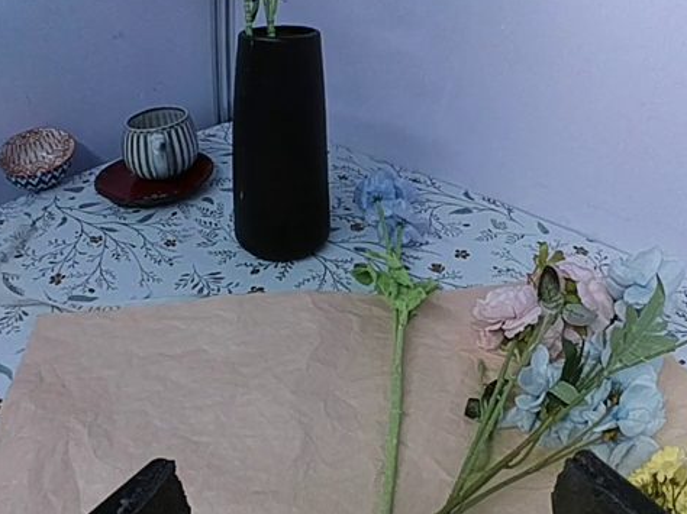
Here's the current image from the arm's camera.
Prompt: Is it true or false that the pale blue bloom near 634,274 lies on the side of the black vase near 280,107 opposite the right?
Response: false

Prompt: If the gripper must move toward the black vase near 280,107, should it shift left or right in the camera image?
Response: left

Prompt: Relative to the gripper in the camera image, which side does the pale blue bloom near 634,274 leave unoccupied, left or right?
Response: left

